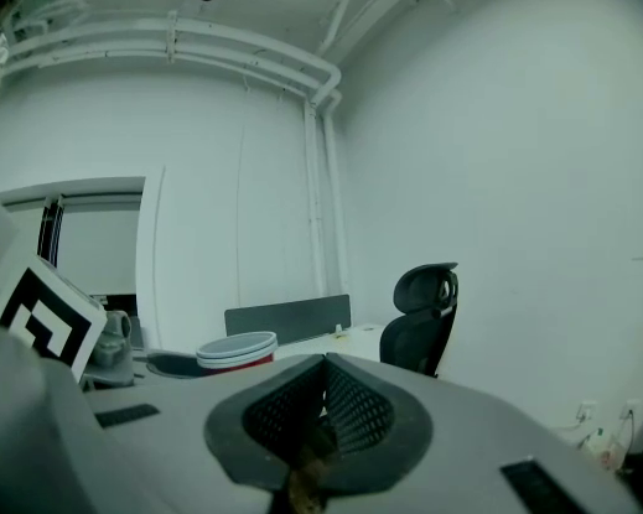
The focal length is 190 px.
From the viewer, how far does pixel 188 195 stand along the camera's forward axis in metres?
0.960

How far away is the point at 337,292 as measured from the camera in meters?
1.367

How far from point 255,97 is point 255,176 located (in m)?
0.821

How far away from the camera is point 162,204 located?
87.3cm

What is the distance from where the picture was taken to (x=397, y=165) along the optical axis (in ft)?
3.879

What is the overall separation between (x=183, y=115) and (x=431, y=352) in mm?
2053

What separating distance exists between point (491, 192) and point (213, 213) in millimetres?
1517

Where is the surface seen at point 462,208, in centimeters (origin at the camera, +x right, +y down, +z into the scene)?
(75.3, -26.6, 85.1)

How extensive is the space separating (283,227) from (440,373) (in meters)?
1.370

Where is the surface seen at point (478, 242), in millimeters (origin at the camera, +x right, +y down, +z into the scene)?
(800, -83, 790)

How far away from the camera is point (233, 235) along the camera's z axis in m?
1.073

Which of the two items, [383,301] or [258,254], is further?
[383,301]

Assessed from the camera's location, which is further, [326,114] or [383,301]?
[326,114]

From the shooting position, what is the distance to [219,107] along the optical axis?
3.657ft

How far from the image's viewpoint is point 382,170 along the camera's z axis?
1285 millimetres

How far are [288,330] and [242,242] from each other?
59.0 cm

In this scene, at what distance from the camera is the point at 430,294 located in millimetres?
591

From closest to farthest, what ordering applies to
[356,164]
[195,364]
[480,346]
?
1. [195,364]
2. [480,346]
3. [356,164]

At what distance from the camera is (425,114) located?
0.971m

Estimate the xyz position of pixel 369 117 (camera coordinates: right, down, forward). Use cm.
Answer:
(40.0, -118.7, 136.2)

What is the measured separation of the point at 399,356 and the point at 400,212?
0.929 metres

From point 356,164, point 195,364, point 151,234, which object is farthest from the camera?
point 356,164

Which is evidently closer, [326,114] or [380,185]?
[380,185]
